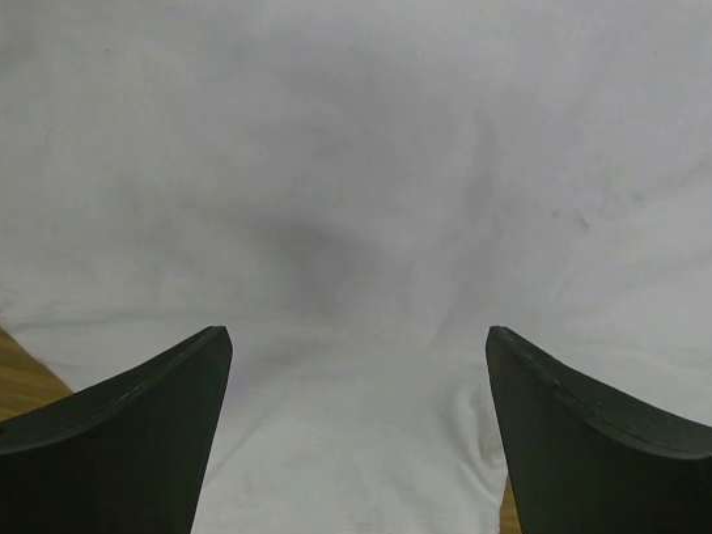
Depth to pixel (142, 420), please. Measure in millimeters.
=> 98 mm.
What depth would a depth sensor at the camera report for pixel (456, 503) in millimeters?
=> 254 mm.
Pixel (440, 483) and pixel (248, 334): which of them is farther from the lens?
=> Pixel (440, 483).
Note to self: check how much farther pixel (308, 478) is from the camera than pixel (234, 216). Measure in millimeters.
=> 52 mm.
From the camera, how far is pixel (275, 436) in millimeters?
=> 229 mm.
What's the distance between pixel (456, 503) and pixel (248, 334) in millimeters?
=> 140 mm.
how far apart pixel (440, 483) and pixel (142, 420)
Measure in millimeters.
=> 185 mm.
